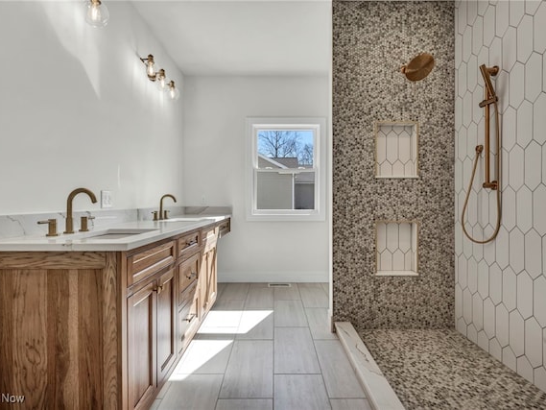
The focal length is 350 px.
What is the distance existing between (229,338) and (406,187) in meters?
1.76

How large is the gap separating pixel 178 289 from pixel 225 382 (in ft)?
2.00

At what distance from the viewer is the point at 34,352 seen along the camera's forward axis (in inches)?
54.4

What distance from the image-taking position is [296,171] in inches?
177

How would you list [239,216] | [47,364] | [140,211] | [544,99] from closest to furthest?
[47,364], [544,99], [140,211], [239,216]

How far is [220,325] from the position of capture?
2929 mm

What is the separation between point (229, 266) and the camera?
175 inches

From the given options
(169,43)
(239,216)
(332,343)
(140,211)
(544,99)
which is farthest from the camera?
(239,216)

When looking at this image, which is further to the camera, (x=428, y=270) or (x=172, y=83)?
(x=172, y=83)

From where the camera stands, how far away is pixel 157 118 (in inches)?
136

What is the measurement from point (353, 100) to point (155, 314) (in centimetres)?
203

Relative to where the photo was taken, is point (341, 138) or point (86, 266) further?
point (341, 138)

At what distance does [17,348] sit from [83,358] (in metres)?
0.25

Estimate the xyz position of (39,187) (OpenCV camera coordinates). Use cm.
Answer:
(-118, -9, 180)

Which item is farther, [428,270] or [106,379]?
[428,270]

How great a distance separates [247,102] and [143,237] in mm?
3160

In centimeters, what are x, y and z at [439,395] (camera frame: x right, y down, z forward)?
(85, 97, 179)

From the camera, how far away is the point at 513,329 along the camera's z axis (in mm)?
2018

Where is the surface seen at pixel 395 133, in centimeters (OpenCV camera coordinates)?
(97, -56, 277)

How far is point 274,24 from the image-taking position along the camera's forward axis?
321 centimetres

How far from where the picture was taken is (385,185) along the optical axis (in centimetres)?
271

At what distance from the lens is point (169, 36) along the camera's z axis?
342 cm

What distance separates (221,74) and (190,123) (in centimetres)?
71
